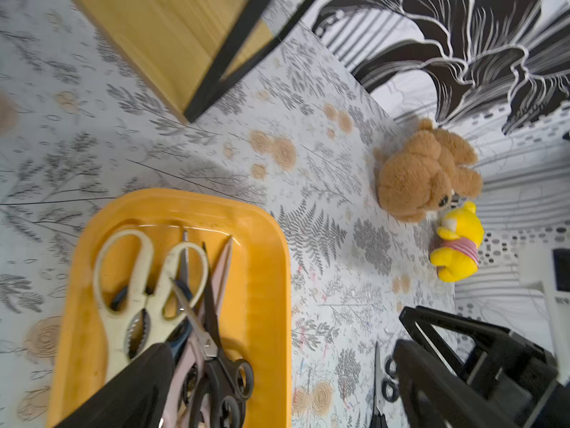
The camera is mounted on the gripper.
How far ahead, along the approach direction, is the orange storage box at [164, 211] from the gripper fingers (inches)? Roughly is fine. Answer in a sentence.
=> The along-axis distance from the fingertips to the orange storage box works out to 5 inches.
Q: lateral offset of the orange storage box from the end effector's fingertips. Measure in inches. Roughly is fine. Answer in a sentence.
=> Laterally, the orange storage box lies away from the gripper tips by 4 inches left.
